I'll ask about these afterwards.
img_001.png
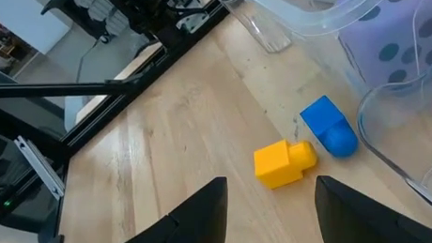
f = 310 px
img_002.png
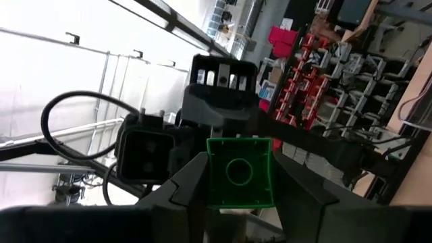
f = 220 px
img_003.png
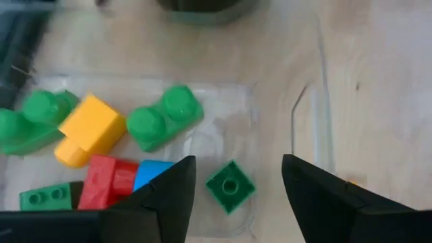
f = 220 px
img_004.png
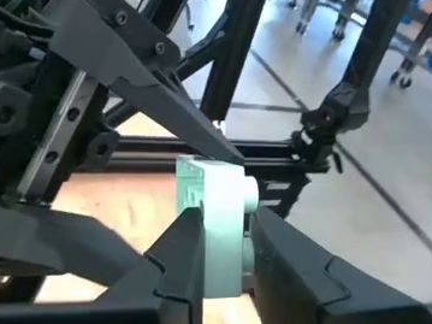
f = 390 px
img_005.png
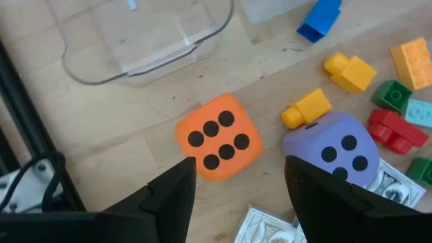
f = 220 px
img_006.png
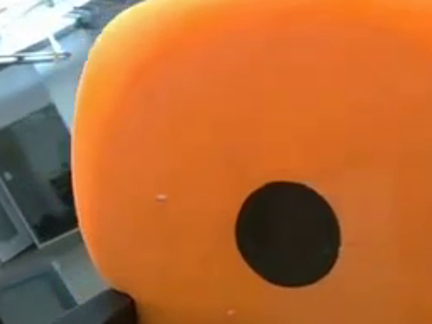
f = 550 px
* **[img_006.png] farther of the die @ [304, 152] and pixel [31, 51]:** Pixel [31, 51]
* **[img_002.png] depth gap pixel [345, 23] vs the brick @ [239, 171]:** 69.0 inches
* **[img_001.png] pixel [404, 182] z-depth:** 9.0 inches
